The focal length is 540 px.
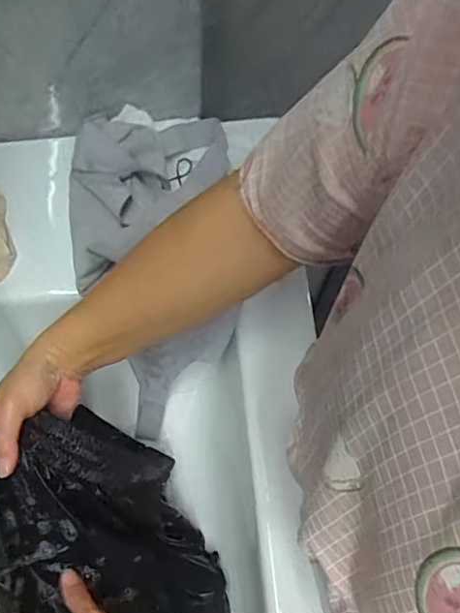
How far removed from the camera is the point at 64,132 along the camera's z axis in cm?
60.4

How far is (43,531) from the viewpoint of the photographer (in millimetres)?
402

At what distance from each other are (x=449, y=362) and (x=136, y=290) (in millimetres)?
254

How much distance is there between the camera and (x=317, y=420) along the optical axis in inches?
11.39

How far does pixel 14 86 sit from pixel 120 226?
170 millimetres

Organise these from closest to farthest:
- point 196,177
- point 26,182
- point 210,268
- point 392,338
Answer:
point 392,338, point 210,268, point 196,177, point 26,182

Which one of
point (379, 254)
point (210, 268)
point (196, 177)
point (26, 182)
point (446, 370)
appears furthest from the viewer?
point (26, 182)

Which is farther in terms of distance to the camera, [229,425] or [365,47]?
[229,425]

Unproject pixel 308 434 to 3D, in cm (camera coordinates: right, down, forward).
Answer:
(4.3, 7.4, 30.0)

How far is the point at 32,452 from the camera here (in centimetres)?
40.4

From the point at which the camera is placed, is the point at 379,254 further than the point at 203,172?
No

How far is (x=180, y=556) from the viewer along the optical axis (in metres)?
0.464

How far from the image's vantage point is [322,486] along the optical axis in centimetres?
26.7

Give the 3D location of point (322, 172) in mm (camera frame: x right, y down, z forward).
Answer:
(47, -64, 333)

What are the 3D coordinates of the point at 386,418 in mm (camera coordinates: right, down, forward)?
(65, 50, 232)

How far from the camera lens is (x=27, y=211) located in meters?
0.646

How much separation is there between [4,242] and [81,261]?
0.093m

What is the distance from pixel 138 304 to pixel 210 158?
20.0 centimetres

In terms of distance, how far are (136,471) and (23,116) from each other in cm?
37.0

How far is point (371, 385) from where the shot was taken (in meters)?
0.244

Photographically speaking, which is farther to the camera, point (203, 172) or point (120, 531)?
point (203, 172)

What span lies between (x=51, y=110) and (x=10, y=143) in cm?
6.1

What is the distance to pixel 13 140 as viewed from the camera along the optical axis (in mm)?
605
